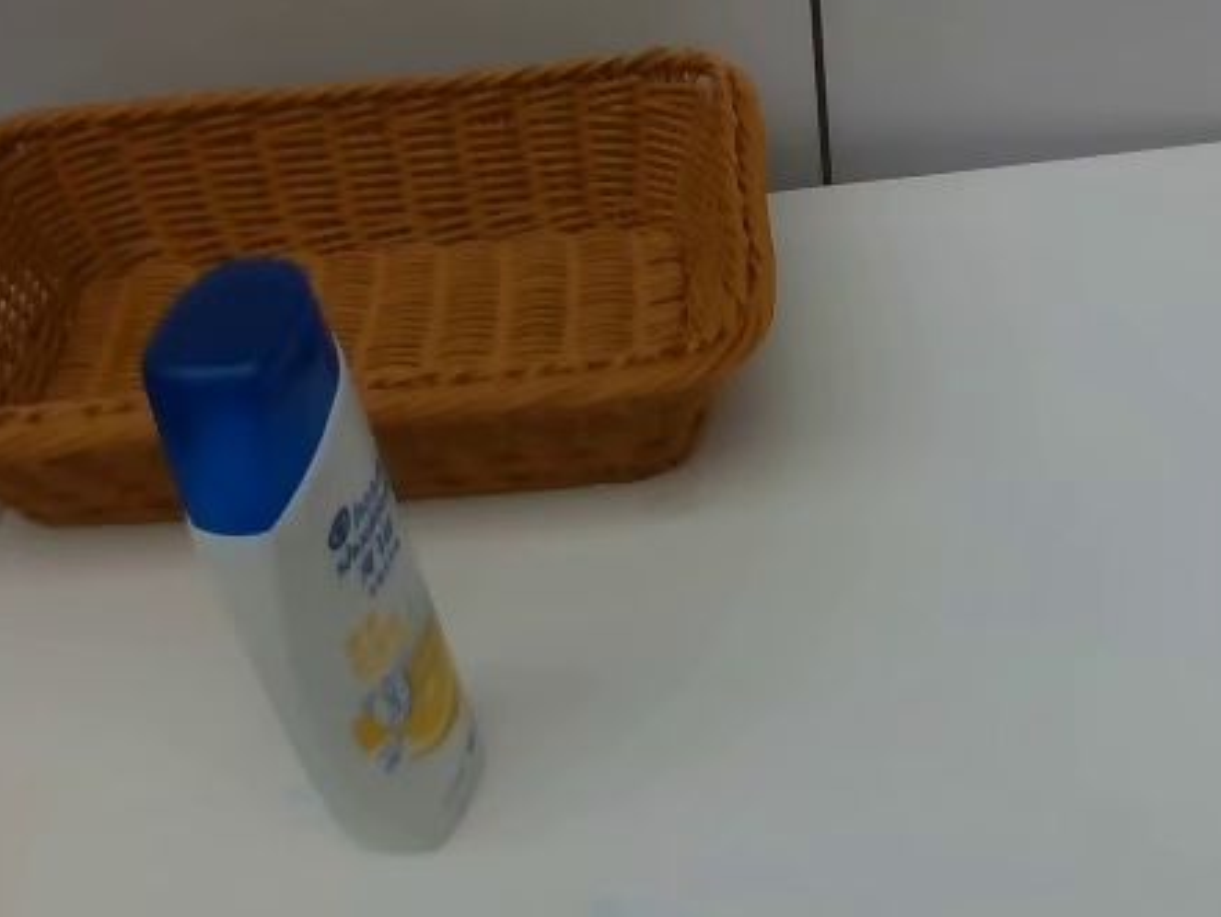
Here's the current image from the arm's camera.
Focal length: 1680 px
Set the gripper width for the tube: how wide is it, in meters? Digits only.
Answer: 0.04
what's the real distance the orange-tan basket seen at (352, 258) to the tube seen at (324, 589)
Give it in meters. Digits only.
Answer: 0.33
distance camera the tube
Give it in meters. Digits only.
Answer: 0.39
